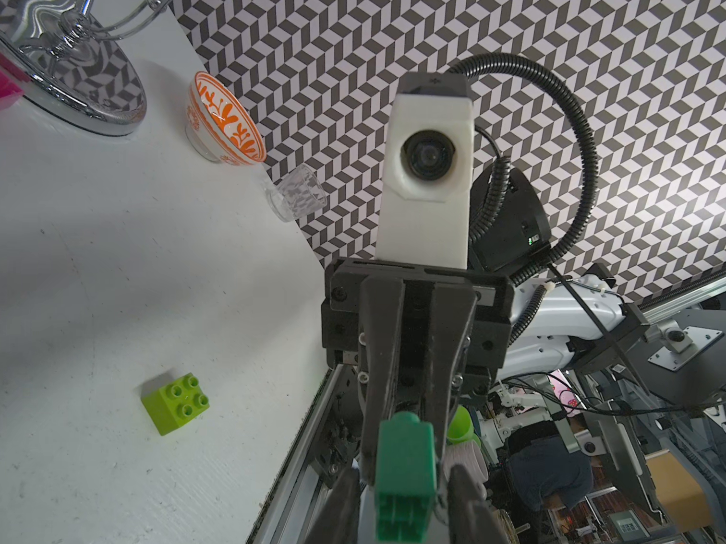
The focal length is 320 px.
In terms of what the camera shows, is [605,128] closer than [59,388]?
No

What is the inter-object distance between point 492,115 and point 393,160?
555mm

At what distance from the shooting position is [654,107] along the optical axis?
538 mm

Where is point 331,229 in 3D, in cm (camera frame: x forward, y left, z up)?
(72.0, 6.3, 8.3)

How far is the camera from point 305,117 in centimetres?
66.7

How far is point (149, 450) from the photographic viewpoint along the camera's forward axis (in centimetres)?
24.1

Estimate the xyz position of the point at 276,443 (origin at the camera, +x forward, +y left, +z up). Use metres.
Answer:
(0.345, 0.091, -0.175)

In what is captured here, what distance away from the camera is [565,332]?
363 mm

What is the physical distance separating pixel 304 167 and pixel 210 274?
0.298 m

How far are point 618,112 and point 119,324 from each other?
767mm

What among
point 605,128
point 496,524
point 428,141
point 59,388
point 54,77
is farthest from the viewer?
point 605,128

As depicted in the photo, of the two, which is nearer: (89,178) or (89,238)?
(89,238)

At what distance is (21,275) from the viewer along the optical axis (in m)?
0.231

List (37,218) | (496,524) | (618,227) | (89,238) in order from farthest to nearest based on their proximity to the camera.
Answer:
(618,227) > (89,238) > (37,218) > (496,524)

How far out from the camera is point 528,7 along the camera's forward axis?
53.9 centimetres

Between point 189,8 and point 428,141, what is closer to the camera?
point 428,141

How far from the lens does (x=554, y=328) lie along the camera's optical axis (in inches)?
13.95

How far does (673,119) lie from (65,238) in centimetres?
84.9

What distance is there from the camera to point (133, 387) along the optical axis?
0.833 ft

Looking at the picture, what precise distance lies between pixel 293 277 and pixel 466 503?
50.1 cm

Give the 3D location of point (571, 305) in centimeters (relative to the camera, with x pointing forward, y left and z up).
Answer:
(33.7, -23.1, -3.4)

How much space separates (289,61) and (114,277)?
52.5 centimetres

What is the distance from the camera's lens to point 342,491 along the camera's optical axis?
0.081 m
